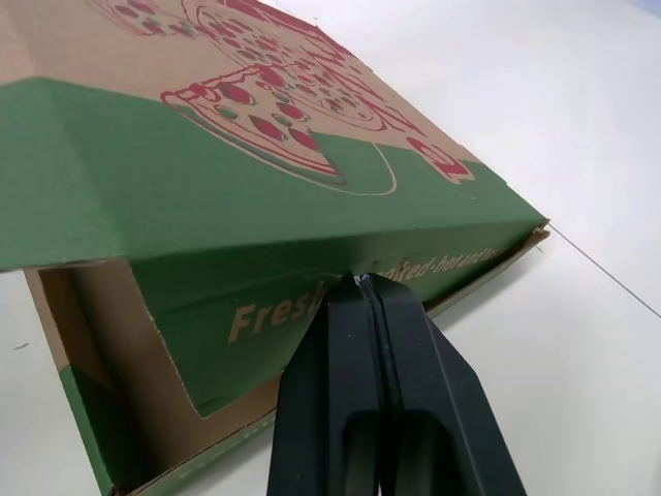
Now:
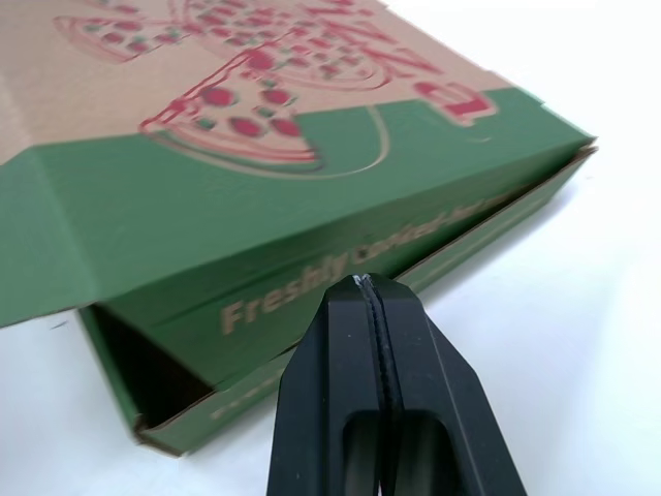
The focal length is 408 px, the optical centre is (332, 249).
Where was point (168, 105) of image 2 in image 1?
moved
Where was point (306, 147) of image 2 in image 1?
moved
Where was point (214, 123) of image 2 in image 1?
moved
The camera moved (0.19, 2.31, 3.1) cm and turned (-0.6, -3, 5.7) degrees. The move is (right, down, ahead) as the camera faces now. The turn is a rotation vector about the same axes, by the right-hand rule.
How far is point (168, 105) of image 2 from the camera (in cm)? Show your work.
Match in image 1: it moved, so can't triangulate
Depth by eye ≈ 10.3 cm
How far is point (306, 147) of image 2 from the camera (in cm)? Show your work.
Match in image 1: it moved, so can't triangulate
Depth by eye ≈ 10.9 cm
